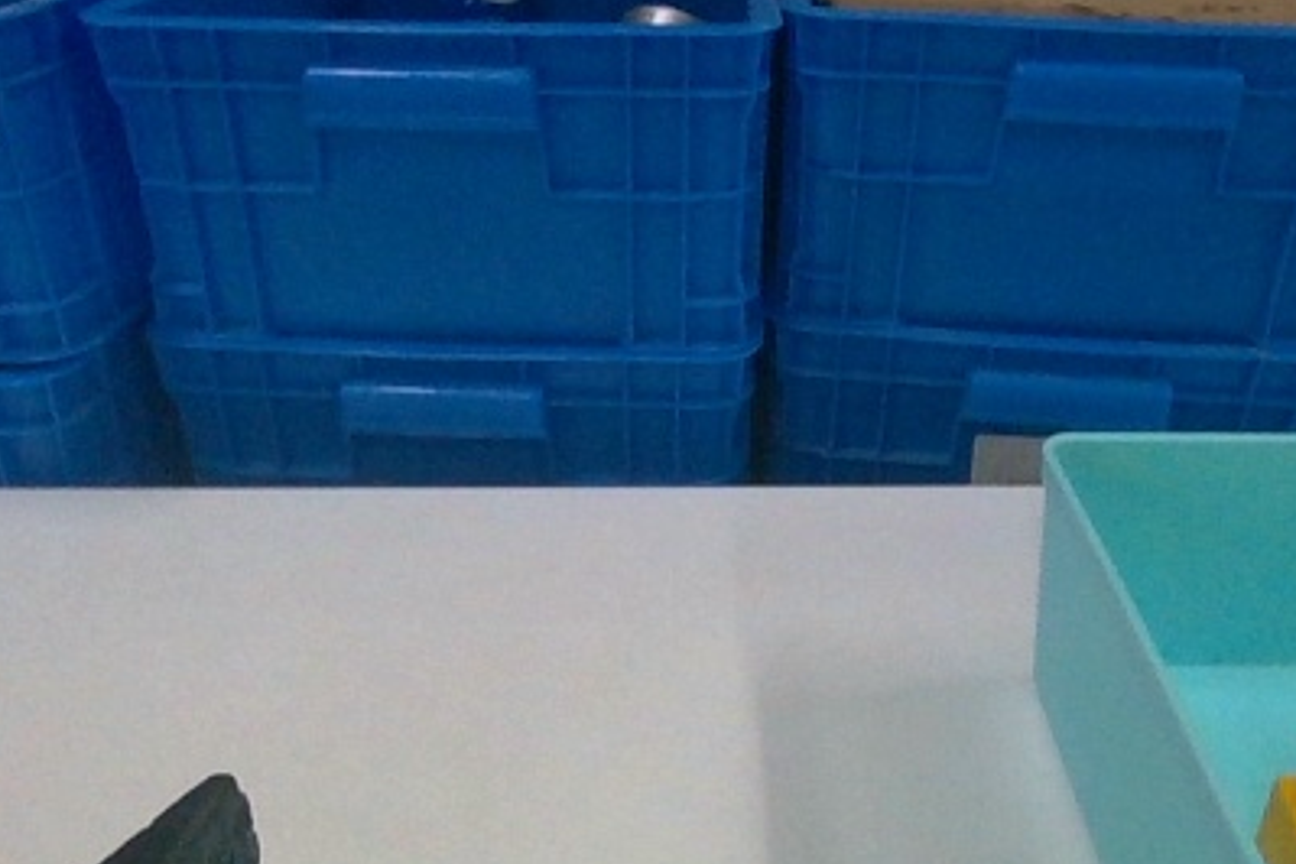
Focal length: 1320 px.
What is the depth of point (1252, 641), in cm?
51.1
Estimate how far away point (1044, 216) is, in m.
0.649
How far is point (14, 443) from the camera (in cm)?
63.7
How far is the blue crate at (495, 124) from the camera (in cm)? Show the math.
True span ~ 29.3 cm
Opposite edges: (127, 121), (763, 127)
Span in pixels = sqrt((763 - 127)**2 + (127 - 121)**2) = 636 px
Depth = focal length * true span / span in pixels = 1320 * 29.3 / 636 = 60.8 cm
